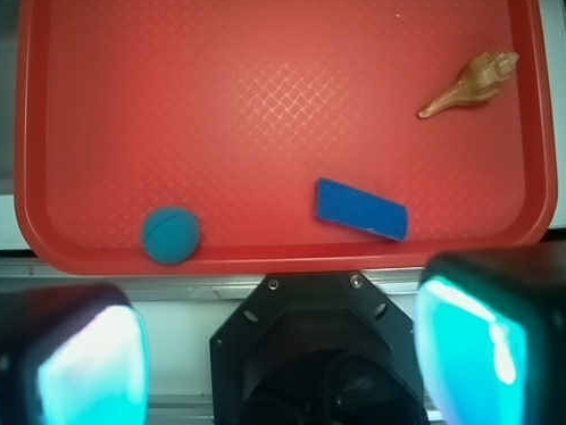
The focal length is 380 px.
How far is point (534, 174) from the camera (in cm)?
29.6
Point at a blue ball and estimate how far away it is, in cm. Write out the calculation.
Position in the image: (172, 233)
Edge pixels: (141, 235), (200, 235)
Apparent size = 200 − 141 = 59 px
Actual size ≈ 4.3 cm
Distance from the camera = focal length × actual size / apparent size = 380 × 4.3 / 59 = 27.7 cm
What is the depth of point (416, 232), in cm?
29.8
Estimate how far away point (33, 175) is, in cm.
28.5
